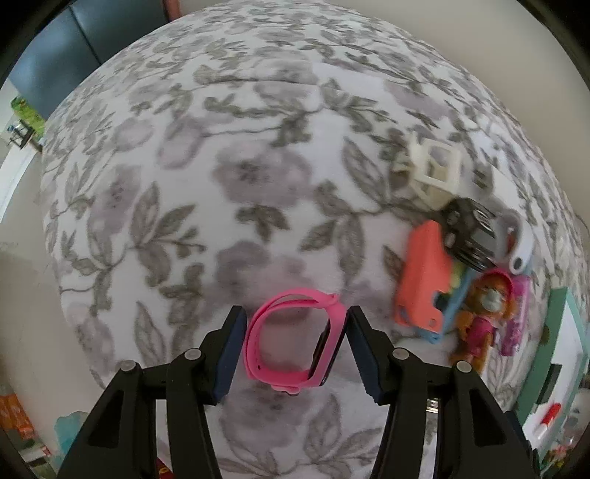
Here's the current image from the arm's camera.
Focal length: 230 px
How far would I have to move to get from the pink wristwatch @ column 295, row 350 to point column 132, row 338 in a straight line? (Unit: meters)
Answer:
roughly 0.118 m
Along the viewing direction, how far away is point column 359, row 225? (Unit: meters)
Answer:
roughly 0.147 m
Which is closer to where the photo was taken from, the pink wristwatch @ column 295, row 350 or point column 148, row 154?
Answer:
the pink wristwatch @ column 295, row 350
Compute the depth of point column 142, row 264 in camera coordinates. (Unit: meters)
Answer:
roughly 0.137 m
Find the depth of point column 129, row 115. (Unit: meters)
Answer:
roughly 0.170 m
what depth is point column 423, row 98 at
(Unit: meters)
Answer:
roughly 0.166 m
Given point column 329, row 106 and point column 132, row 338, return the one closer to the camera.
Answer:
point column 132, row 338
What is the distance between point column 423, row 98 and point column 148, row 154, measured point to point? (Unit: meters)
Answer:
roughly 0.273 m
